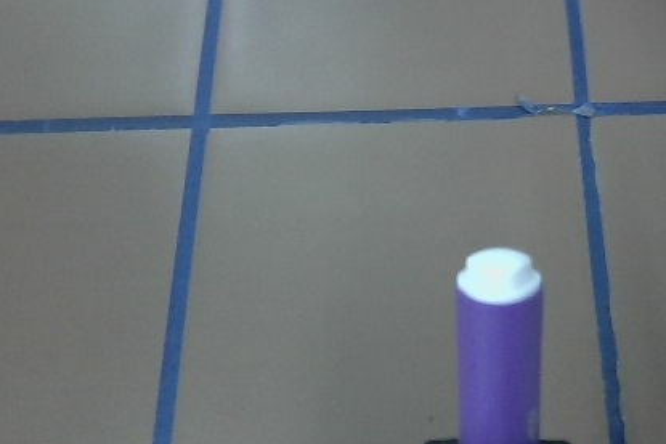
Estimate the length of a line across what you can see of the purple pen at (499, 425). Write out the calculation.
Actual span ≈ 1.5 cm
Endpoints: (461, 425), (538, 425)
Apparent span = 538 − 461 = 77 px
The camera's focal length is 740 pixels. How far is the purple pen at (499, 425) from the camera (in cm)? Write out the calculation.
Depth = focal length × actual span ÷ apparent span = 740 × 1.5 ÷ 77 = 14.4 cm
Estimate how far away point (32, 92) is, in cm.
49.9
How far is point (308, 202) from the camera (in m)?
0.47
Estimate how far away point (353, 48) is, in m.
0.52
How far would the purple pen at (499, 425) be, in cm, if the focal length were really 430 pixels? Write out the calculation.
Depth = focal length × actual span ÷ apparent span = 430 × 1.5 ÷ 77 = 8.4 cm
